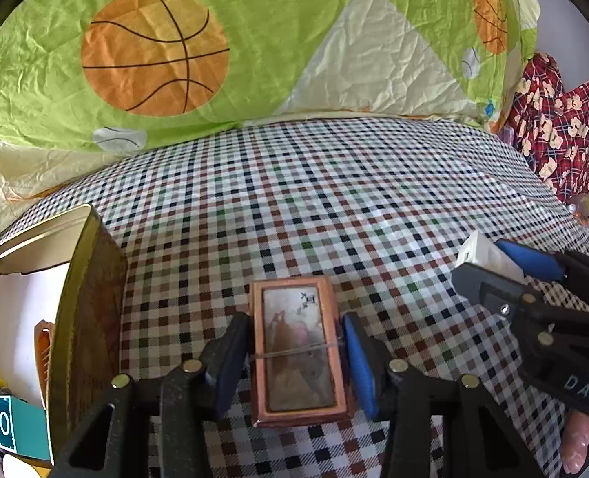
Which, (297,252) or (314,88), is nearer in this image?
(297,252)

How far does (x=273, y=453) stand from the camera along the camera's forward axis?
8.0 centimetres

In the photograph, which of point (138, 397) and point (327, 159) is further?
point (327, 159)

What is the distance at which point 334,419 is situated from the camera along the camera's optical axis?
0.272 ft

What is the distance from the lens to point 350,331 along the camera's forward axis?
0.10 metres

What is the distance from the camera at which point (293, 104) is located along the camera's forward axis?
27.5cm

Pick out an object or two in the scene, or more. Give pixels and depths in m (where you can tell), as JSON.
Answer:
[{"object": "teal card", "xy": [14, 425]}, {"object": "checked bedsheet", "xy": [342, 205], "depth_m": 0.193}, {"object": "copper-edged flat box", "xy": [298, 347], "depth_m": 0.100}, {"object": "gold tin", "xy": [77, 269]}]

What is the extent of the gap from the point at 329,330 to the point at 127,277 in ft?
0.45

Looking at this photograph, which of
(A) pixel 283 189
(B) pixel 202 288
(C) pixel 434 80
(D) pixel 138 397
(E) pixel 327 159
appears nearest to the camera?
(D) pixel 138 397

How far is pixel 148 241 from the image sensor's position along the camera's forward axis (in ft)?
0.55

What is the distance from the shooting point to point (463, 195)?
21.5 cm

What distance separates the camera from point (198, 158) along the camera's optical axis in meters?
0.24

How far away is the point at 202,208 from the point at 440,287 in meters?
0.18

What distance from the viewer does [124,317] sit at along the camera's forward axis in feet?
0.40

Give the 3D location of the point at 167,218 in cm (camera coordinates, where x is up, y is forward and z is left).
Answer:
(1.8, 18.3, 10.3)

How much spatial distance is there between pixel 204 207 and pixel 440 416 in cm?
21.6

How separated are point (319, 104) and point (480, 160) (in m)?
0.24

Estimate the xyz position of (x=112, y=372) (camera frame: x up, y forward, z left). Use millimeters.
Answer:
(-70, 93, 99)
